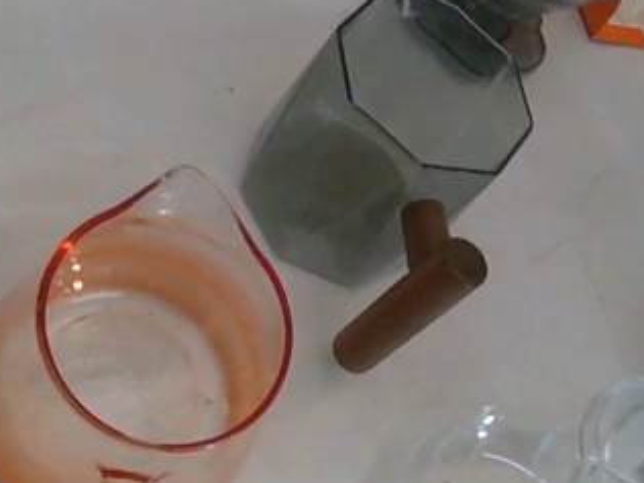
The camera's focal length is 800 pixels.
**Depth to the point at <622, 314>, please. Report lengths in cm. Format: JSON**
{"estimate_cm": 41.9}

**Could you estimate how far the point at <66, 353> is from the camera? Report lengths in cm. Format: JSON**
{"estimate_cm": 29.5}

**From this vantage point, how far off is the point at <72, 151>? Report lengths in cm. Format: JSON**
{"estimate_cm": 33.1}

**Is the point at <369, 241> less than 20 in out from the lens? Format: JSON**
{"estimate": true}

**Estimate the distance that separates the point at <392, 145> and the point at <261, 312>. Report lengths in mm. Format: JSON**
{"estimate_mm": 73}

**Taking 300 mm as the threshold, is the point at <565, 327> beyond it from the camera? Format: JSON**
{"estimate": true}

